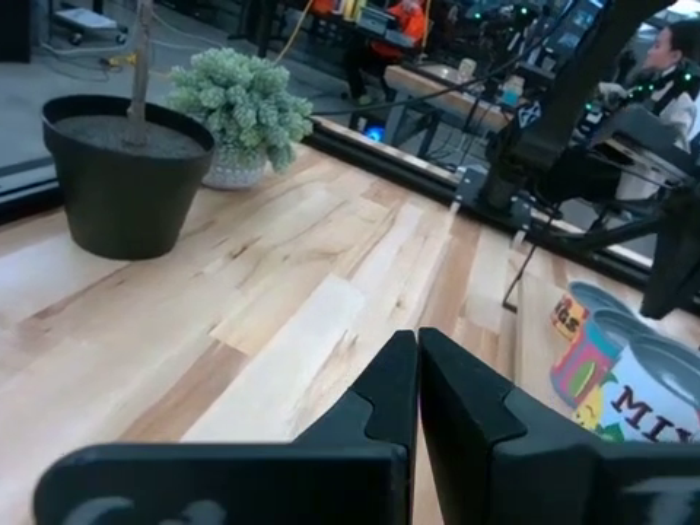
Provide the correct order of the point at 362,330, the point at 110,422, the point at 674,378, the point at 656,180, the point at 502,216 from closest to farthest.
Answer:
the point at 674,378
the point at 110,422
the point at 656,180
the point at 362,330
the point at 502,216

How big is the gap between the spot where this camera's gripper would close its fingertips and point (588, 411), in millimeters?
205

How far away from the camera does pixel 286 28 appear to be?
3661mm

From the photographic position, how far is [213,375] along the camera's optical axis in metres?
0.316

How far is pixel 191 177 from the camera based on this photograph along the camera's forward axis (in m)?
0.368

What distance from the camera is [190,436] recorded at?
0.273 meters

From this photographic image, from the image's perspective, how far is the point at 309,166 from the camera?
0.695 m

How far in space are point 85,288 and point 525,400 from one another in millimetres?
353

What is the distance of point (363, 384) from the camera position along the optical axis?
0.248 ft

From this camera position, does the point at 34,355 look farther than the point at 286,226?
No

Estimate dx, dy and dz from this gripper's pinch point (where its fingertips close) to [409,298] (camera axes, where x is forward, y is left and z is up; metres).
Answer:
(0.362, -0.044, -0.015)

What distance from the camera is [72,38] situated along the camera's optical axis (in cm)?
354.0

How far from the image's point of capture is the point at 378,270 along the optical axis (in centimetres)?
50.1

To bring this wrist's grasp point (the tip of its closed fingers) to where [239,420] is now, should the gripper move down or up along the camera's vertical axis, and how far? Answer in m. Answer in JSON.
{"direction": "down", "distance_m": 0.077}

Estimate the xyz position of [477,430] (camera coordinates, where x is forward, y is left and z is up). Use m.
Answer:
(0.062, -0.017, -0.022)

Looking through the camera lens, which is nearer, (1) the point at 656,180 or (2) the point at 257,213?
(1) the point at 656,180

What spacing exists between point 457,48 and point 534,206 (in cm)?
272.5

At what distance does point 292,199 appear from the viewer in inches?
23.00

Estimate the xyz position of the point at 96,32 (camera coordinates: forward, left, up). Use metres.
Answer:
(3.502, 1.832, 1.668)

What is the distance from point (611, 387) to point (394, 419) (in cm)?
23.2

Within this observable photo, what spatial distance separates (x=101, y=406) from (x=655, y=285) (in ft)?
1.128

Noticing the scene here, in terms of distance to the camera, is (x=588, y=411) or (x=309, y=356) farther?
(x=309, y=356)

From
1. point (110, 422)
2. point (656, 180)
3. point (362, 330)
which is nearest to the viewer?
point (110, 422)

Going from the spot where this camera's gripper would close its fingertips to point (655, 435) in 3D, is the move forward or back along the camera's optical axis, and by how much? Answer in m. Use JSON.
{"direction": "forward", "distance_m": 0.117}

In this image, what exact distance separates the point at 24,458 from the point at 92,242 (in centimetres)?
18.3

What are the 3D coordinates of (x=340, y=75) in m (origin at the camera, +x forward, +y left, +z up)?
(3.843, 0.073, 1.519)

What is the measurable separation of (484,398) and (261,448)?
0.043 m
